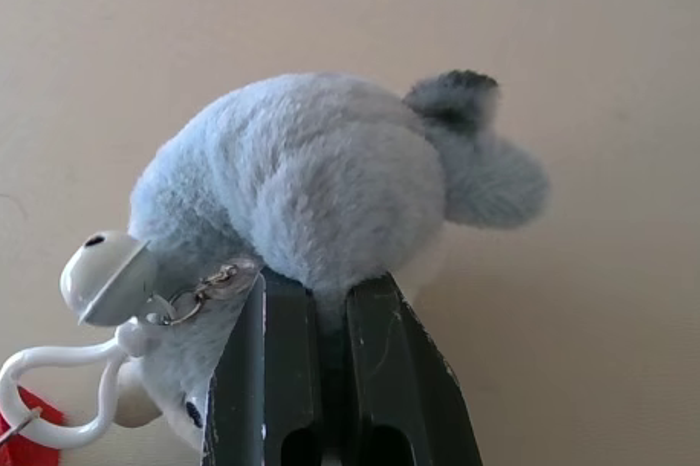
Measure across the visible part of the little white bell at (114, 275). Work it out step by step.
Actual size ≈ 2.0 cm
Edges: (69, 307), (148, 252)
Size in the image = √((148 − 69)² + (307 − 252)²) = 96 px
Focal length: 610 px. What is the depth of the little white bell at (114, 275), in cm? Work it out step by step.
Depth = focal length × actual size / size in the image = 610 × 2.0 / 96 = 12.7 cm
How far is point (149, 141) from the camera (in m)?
0.227
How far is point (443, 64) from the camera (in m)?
0.204
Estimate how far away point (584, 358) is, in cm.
14.0
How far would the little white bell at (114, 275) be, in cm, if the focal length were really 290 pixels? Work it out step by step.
Depth = focal length × actual size / size in the image = 290 × 2.0 / 96 = 6.0 cm
